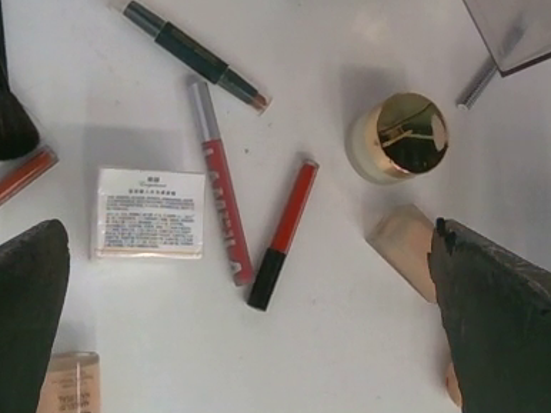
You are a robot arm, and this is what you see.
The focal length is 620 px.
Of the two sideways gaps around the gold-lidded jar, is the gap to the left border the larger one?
Yes

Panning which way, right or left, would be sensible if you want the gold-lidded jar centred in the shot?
Right

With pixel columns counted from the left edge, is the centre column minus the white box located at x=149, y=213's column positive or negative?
Positive

